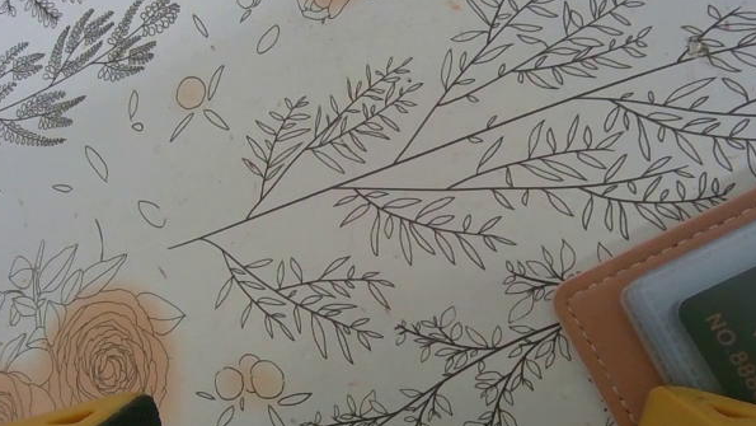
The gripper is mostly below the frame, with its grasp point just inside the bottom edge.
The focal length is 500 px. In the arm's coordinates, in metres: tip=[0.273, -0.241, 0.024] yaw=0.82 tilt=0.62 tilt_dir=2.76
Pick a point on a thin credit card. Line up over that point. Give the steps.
Thin credit card: pixel (742, 323)
Where the gripper would land: (419, 397)
Gap right in the picture ~ 0.060 m
Gap up in the picture ~ 0.016 m
Picture right, in the arm's axes = (cos(yaw), sin(yaw)) = (cos(0.82), sin(0.82)) = (0.682, 0.731)
Picture up, in the arm's axes = (-sin(yaw), cos(yaw)) = (-0.731, 0.682)
Move = gap right * picture right + gap up * picture up = 0.060 * (0.682, 0.731) + 0.016 * (-0.731, 0.682) = (0.029, 0.055) m
Goal = tip + move = (0.273, -0.241) + (0.029, 0.055) = (0.302, -0.186) m
Length of the move = sqrt(0.029**2 + 0.055**2) = 0.062 m
Lined up to begin with (within 0.02 m)? 0.062 >= 0.02, so no
